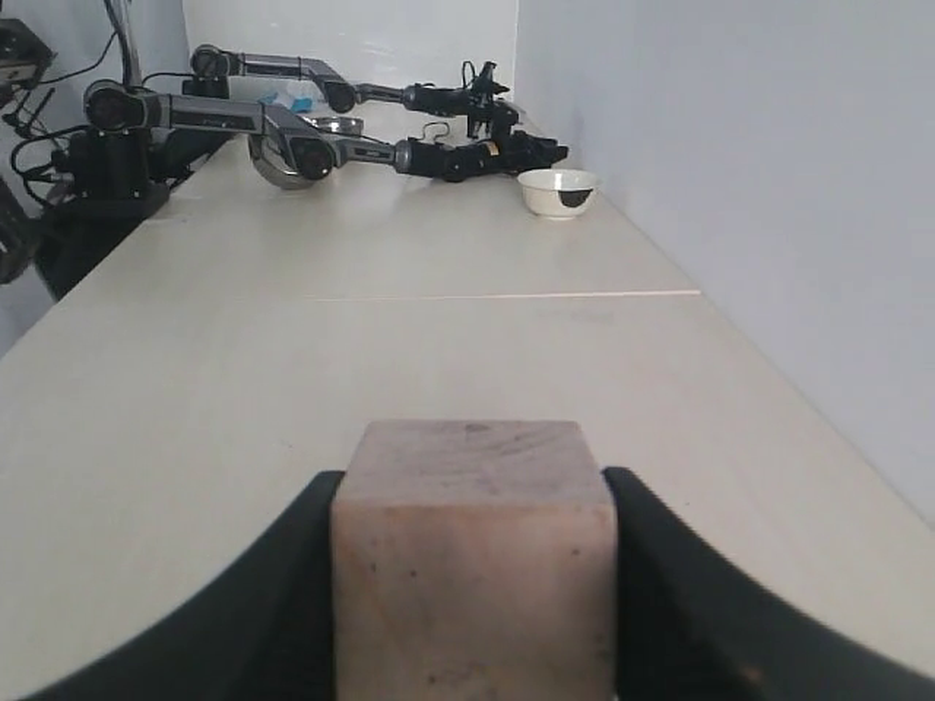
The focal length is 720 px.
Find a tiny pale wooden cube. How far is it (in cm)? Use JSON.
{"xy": [475, 529], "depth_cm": 9.2}
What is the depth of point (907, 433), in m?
0.486
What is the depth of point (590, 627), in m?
0.095
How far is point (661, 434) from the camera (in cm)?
55.3
